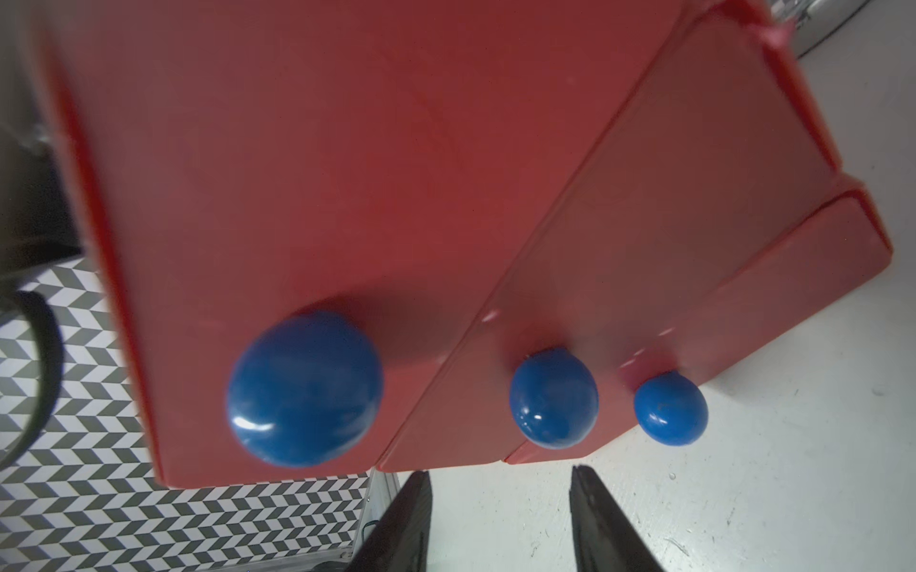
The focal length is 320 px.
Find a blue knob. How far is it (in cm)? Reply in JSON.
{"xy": [303, 400], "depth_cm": 6.1}
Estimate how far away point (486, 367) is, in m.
0.106
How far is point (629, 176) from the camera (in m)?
0.065
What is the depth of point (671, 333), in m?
0.121
